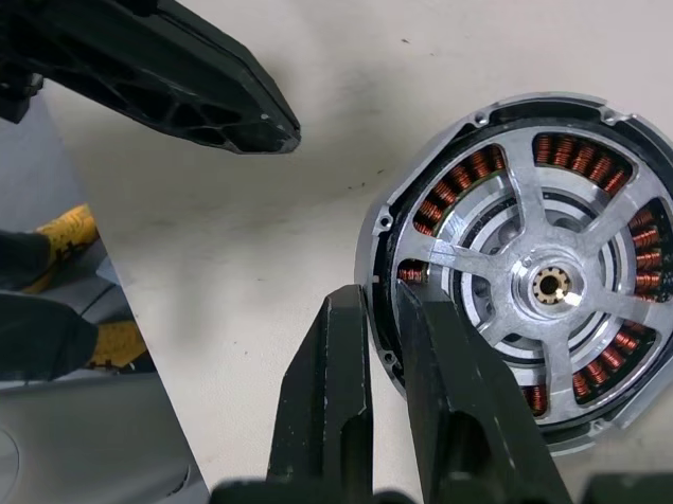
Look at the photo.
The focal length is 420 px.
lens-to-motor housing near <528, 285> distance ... 0.10 meters
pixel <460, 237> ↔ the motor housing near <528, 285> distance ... 0.02 meters
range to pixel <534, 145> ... 0.10 meters
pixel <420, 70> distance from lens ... 0.18 meters
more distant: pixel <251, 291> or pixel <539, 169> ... pixel <251, 291>
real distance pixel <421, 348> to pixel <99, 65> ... 0.10 meters
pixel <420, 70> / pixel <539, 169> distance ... 0.10 meters
